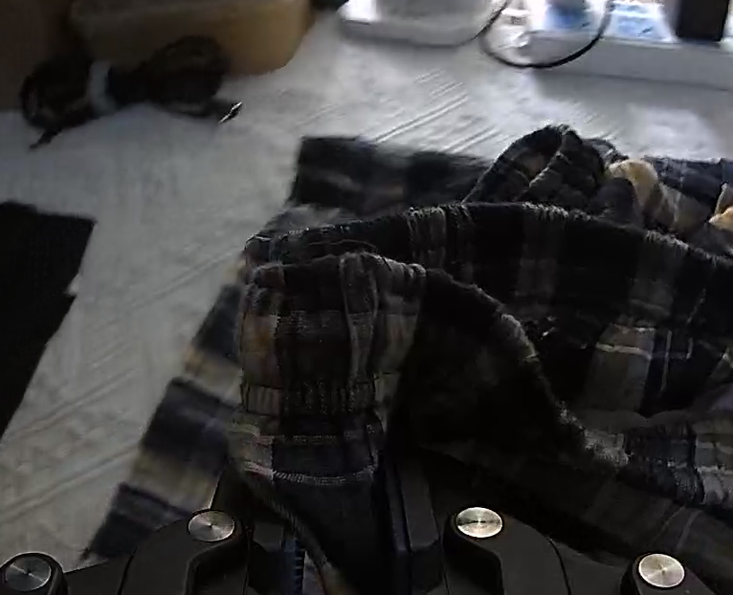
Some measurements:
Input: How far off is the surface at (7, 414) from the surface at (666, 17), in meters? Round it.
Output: Around 0.42 meters.
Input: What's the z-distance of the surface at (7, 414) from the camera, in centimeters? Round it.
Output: Somewhere near 21 centimeters.
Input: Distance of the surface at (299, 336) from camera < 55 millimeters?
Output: no
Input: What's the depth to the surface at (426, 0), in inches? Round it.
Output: It's about 14 inches away.
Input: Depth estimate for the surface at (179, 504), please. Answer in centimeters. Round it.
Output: 18 centimeters, roughly.
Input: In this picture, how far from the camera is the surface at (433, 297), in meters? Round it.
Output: Roughly 0.09 meters.
